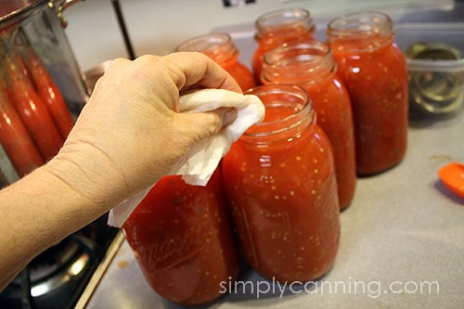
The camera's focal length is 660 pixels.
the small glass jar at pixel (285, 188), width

8.9 centimeters

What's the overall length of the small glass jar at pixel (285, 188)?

16.2 centimeters

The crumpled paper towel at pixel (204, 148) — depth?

48.9 centimeters

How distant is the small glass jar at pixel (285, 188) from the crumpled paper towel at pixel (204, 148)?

7.9 centimeters

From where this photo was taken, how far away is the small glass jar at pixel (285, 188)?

52.5 centimeters

